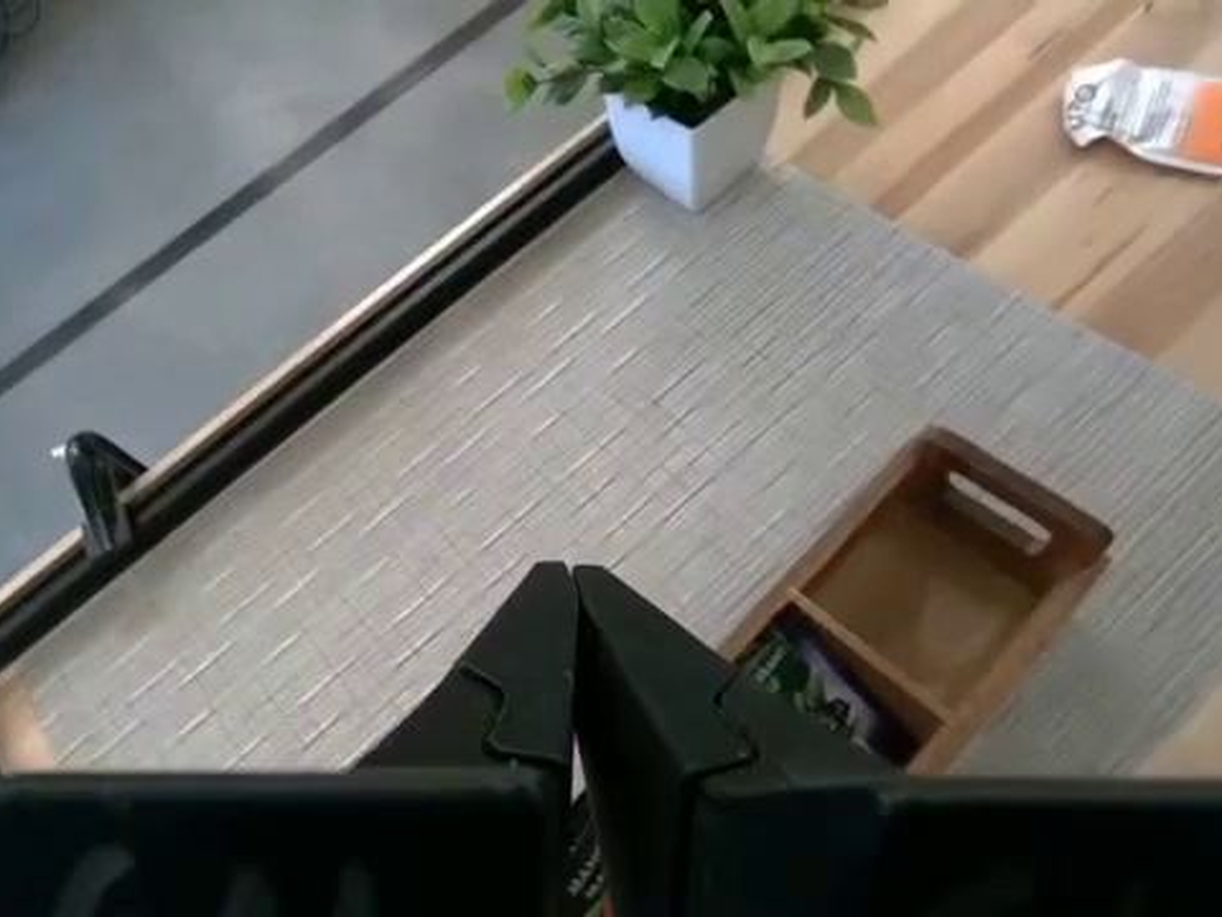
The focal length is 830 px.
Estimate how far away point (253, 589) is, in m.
0.412
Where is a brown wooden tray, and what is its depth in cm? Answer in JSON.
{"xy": [950, 569], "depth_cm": 33.5}
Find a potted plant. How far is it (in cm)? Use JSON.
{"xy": [686, 62], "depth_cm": 34.8}
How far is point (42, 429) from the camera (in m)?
1.716
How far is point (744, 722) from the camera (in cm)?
6.6
